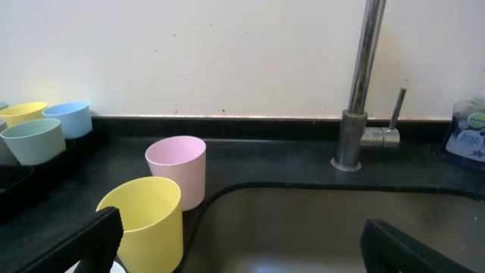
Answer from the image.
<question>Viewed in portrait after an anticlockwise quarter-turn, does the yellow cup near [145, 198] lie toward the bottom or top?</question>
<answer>Bottom.</answer>
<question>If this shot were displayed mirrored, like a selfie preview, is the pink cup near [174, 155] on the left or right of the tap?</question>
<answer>Right.</answer>
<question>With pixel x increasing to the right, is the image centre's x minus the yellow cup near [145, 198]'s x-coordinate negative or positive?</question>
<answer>Positive.</answer>
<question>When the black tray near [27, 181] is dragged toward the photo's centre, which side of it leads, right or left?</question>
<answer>Right.</answer>
